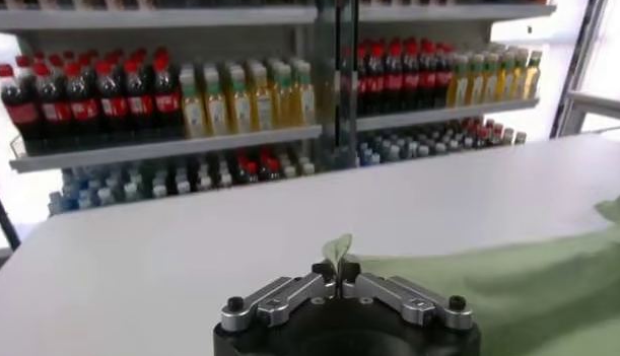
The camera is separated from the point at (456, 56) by 127.7 cm.
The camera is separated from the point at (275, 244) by 43.4 cm.
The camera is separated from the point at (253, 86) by 106.3 cm.
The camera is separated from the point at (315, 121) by 114.5 cm.
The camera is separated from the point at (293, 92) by 110.6 cm.
